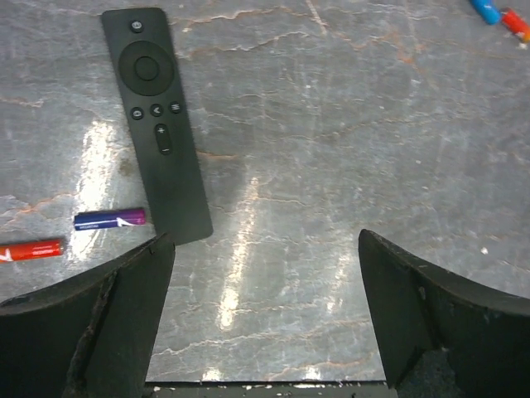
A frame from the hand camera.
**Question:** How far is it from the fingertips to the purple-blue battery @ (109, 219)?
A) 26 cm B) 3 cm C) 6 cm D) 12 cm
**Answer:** D

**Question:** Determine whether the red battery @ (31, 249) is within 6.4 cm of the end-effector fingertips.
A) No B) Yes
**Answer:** A

